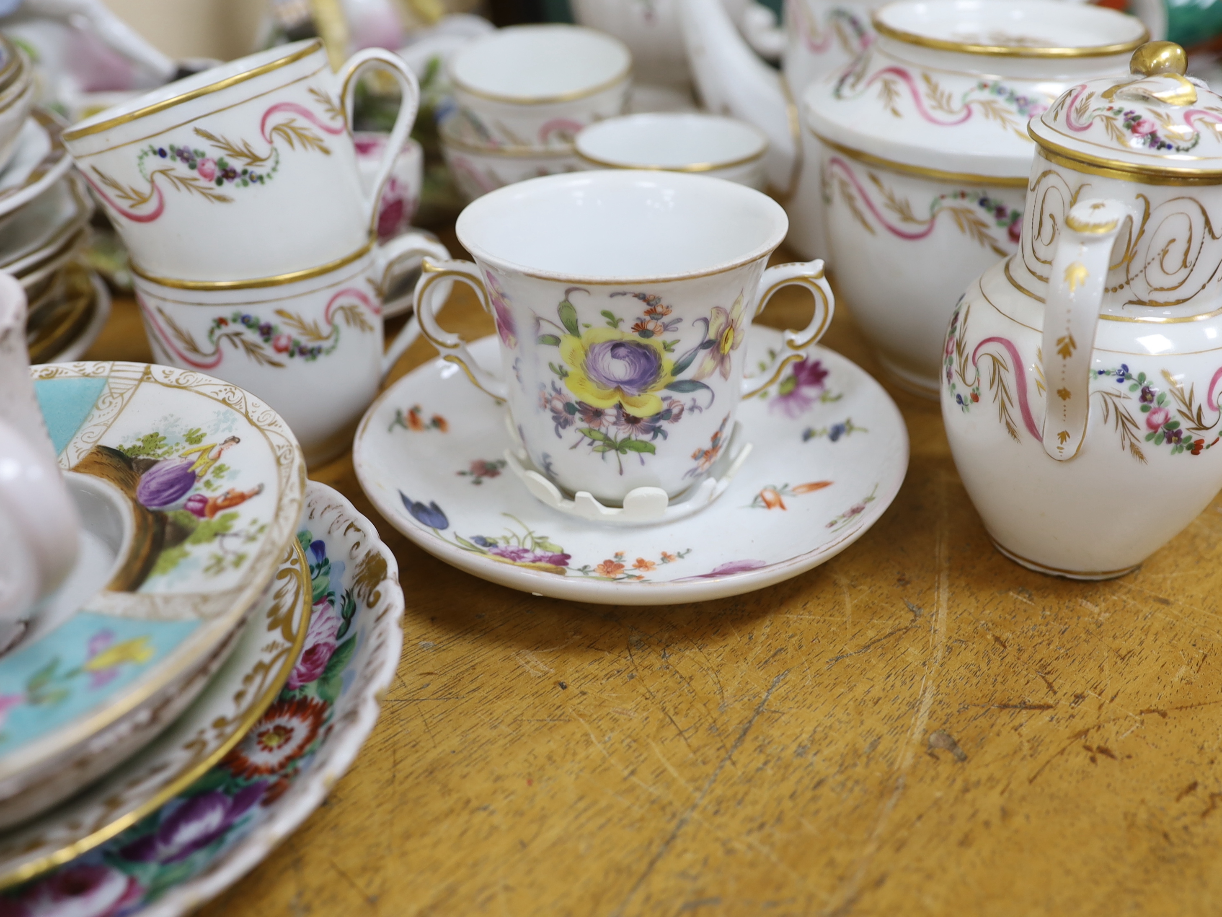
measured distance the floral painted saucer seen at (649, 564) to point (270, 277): 120 mm
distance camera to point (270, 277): 323 mm
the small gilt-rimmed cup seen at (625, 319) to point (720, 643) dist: 76 mm
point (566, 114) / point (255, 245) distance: 156 mm
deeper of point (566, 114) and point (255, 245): point (566, 114)
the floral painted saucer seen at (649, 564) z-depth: 302 mm
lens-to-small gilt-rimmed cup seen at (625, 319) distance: 288 mm
